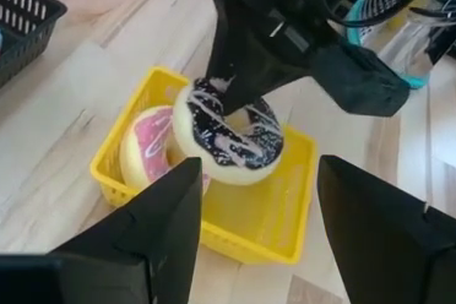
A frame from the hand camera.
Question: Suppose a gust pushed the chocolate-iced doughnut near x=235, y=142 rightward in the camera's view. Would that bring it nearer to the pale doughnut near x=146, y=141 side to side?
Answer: No.

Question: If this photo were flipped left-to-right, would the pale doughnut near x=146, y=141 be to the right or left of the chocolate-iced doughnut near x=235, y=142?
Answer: Right.

